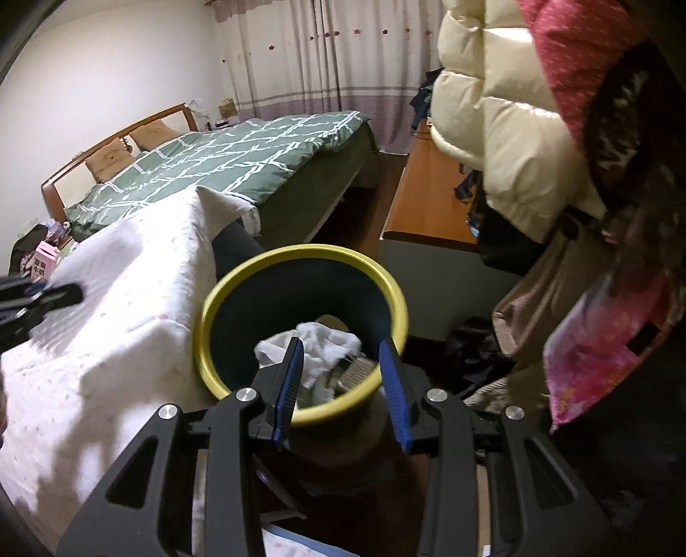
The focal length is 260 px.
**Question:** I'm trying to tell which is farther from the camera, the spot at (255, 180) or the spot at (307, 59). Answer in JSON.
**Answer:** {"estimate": "spot at (307, 59)"}

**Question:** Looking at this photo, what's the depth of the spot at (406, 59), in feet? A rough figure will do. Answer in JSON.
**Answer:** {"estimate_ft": 6}

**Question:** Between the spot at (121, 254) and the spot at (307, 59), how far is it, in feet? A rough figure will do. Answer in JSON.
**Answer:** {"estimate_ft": 10}

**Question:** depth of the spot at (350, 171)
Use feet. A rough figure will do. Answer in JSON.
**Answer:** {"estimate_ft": 5}

